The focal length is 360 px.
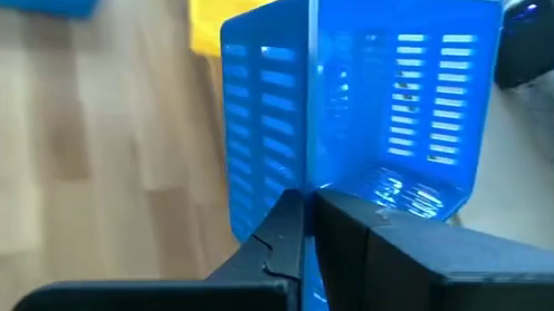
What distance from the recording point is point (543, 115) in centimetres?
267.0

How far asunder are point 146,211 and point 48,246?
8.2 cm

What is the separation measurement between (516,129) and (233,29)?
2.833 m

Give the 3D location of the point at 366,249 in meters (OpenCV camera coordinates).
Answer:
(0.017, 0.017, 0.068)

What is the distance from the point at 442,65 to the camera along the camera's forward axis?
209mm

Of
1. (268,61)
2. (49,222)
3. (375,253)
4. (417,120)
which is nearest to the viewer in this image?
(375,253)

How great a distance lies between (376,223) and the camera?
7.0 cm

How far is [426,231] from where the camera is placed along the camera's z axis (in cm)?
6.4

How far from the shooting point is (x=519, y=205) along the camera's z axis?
2185mm

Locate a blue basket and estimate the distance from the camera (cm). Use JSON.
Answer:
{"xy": [379, 108], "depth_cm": 23.3}

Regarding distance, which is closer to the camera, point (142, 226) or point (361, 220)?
point (361, 220)

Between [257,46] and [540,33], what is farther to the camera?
[540,33]

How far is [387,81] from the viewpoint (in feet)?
0.749

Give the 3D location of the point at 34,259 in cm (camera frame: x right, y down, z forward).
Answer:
(-19.3, 8.2, 28.6)

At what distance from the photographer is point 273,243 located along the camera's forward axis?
0.070 m

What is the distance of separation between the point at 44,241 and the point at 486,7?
0.349 meters

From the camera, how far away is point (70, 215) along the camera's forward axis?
1.009ft

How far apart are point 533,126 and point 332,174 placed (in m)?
2.956
